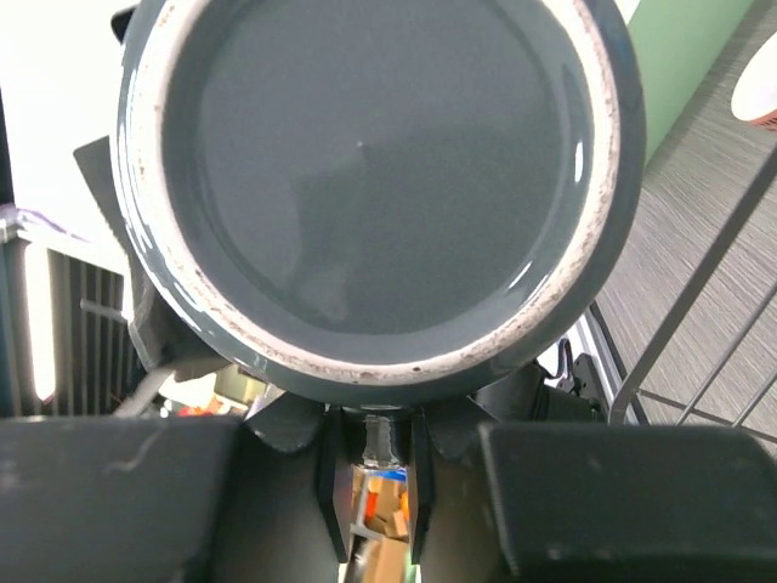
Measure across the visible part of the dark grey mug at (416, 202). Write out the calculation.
True size ≈ 8.8 cm
Edges: (120, 202), (636, 202)
Size in the image = 636 - 120 = 516 px
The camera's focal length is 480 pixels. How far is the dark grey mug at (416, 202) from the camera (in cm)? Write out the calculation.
Depth = focal length × true size / size in the image = 480 × 8.8 / 516 = 8.2 cm
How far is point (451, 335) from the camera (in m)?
0.082
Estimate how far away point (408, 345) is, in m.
0.082
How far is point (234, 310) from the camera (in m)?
0.078
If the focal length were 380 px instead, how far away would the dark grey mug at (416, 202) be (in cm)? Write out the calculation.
Depth = focal length × true size / size in the image = 380 × 8.8 / 516 = 6.5 cm
